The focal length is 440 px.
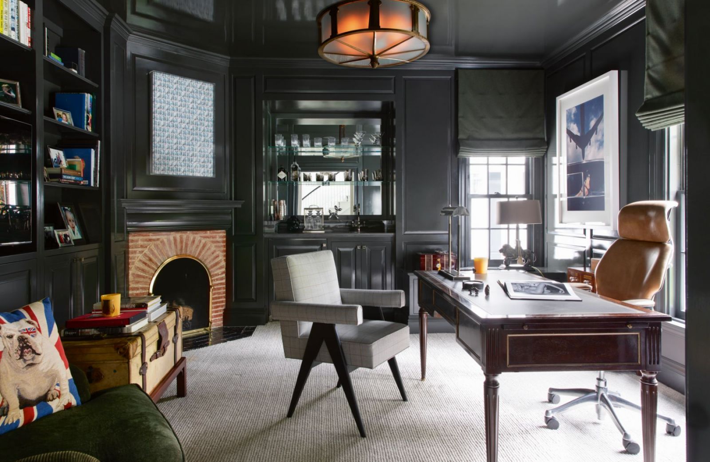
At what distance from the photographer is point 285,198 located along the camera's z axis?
5.72 m

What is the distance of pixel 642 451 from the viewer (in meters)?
2.25

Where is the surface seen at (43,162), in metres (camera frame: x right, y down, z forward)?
(-2.08, -0.45, 2.94)

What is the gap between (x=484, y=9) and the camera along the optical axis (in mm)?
3990

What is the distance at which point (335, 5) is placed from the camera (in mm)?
2797

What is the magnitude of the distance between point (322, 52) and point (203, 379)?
2688mm

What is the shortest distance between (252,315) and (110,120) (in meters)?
2.57

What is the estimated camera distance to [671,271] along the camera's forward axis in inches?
133

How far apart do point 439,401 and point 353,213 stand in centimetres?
314

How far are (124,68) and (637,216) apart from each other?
4647 millimetres

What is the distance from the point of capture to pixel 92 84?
12.1 feet

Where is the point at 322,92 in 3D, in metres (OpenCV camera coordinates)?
(-0.39, -1.67, 5.31)

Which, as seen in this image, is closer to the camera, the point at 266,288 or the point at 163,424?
the point at 163,424

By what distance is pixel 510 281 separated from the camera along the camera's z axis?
9.02 feet

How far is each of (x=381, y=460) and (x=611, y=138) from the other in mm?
3404

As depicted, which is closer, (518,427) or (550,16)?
(518,427)

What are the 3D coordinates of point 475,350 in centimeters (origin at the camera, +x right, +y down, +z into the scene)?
(58, 57, 212)

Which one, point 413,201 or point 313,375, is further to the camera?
point 413,201

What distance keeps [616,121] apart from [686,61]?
12.8 ft

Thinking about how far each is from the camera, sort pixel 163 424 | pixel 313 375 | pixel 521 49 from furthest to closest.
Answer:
pixel 521 49
pixel 313 375
pixel 163 424

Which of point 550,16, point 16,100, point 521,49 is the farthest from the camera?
point 521,49

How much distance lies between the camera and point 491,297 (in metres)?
2.42

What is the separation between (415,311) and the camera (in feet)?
16.5
